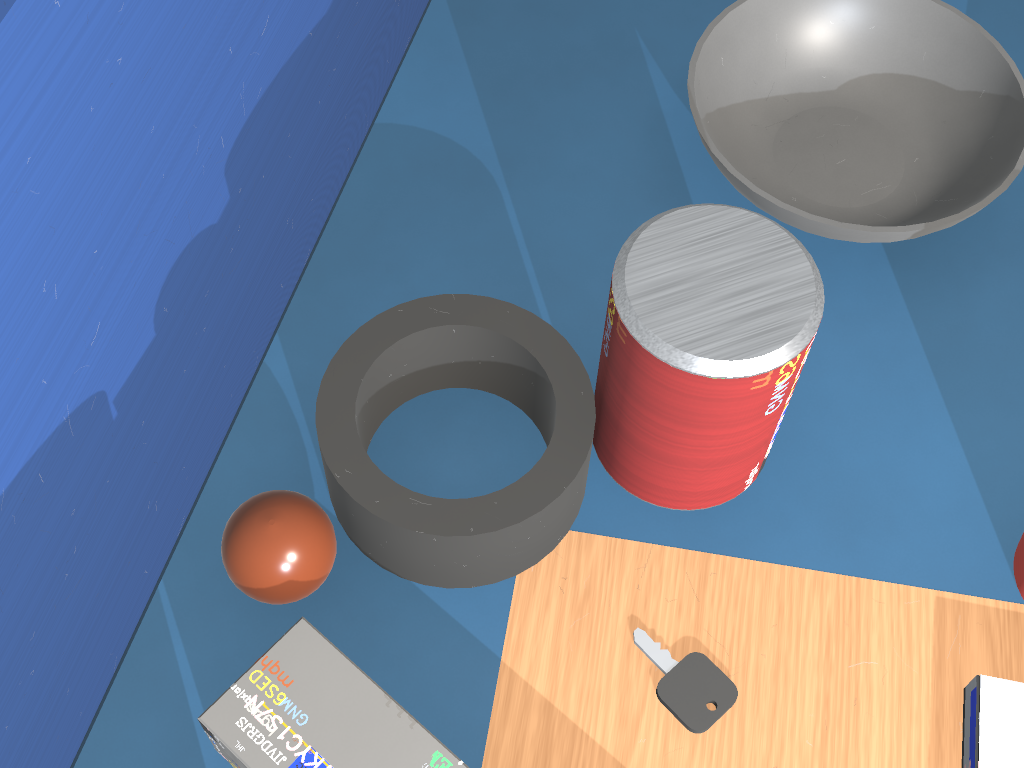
> How far is the can at (701, 352) from me, looking through this camera?
a. 28.7 centimetres b. 44.6 centimetres
b
> For the surface at (722, 200) and the ball at (278, 547), how much farther from the camera is the first?
a. 9.3 centimetres b. 6.1 centimetres c. 14.0 centimetres d. 21.0 centimetres
c
> Give me the range from the camera to the bowl at (858, 113).
a. 29.9 centimetres b. 64.5 centimetres
b
> Distance of the ball at (278, 547) relative to the key at (689, 685)?
a. 16.0 centimetres b. 7.8 centimetres
a
> Depth check: is the surface at (2, 611) in front of the surface at (735, 272) from the camera's point of view?
a. No b. Yes
a
> is the key at (689, 685) closer than 100 centimetres to the camera
a. Yes b. No
a
> What is the depth value of the surface at (984, 53)?
a. 31.9 centimetres b. 120.2 centimetres c. 233.2 centimetres d. 61.9 centimetres
d
